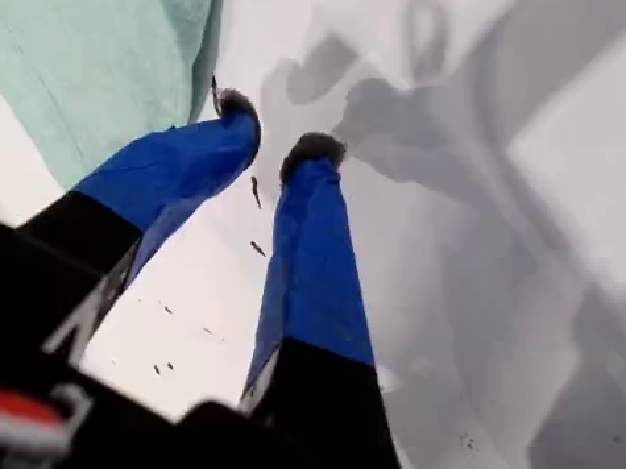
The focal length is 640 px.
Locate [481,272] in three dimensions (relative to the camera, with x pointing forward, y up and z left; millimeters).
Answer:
(174, -10, -45)

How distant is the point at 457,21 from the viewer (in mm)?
154

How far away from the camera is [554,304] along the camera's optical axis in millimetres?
163

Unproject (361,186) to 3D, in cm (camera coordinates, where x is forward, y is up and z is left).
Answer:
(19.0, 1.4, -1.4)

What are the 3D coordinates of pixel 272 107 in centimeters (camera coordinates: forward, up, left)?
(20.2, 4.0, 1.3)

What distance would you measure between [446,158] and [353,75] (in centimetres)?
3.5

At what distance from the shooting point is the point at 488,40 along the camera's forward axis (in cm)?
15.1

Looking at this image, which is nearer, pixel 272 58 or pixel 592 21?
pixel 592 21

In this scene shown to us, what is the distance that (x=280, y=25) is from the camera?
0.19 metres

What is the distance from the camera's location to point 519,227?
0.16 metres

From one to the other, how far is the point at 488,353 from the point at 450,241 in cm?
3.3

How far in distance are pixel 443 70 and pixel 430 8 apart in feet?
0.05

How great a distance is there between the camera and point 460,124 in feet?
0.53

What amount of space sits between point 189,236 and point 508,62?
0.514ft

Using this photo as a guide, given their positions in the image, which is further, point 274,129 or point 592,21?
point 274,129

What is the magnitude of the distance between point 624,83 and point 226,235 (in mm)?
152

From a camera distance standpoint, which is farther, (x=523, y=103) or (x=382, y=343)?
(x=382, y=343)

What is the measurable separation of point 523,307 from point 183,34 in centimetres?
13.8

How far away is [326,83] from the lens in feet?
0.61

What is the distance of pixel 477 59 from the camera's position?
0.505ft

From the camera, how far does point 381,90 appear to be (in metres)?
0.17
